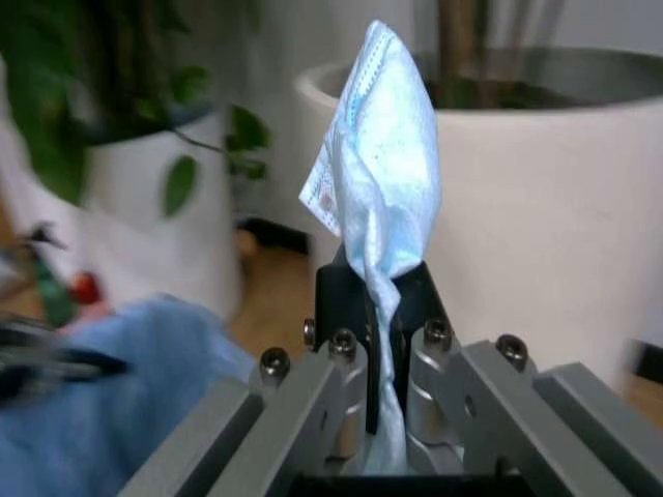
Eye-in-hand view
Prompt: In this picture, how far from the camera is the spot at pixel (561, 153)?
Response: 21.3 centimetres

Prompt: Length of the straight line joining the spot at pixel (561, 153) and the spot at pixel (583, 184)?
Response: 2.2 centimetres

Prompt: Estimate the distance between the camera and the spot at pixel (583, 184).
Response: 21.6 centimetres

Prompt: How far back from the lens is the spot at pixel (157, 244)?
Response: 74.3 centimetres

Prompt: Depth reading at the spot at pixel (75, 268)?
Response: 96.6 centimetres

